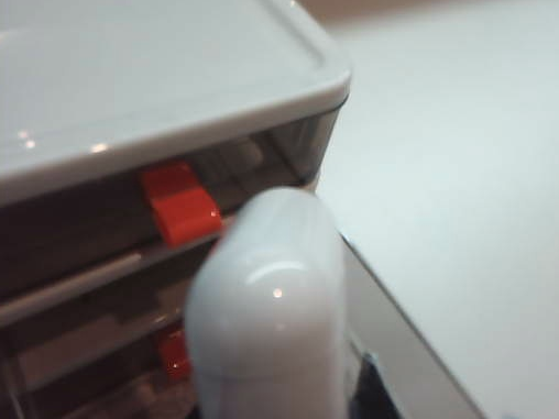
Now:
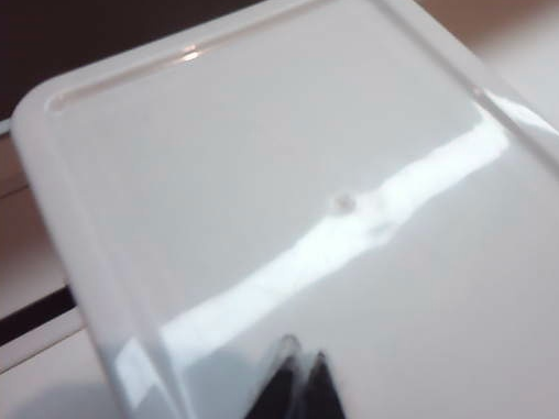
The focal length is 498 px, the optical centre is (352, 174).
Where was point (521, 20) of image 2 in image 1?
[339, 20]
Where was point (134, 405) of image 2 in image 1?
out of view
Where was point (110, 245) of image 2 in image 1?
out of view
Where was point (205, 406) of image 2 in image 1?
out of view
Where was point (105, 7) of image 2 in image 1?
out of view
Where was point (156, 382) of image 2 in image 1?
out of view
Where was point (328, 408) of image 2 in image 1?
on the gripper
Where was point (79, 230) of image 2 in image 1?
out of view
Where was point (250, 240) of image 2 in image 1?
out of view
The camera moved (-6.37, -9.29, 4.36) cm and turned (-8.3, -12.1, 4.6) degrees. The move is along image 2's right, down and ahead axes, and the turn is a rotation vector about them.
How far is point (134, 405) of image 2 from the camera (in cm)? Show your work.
In image 1: out of view, so can't triangulate
Estimated depth ≈ 9.4 cm
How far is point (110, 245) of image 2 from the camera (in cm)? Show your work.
In image 1: out of view, so can't triangulate
Estimated depth ≈ 11.2 cm
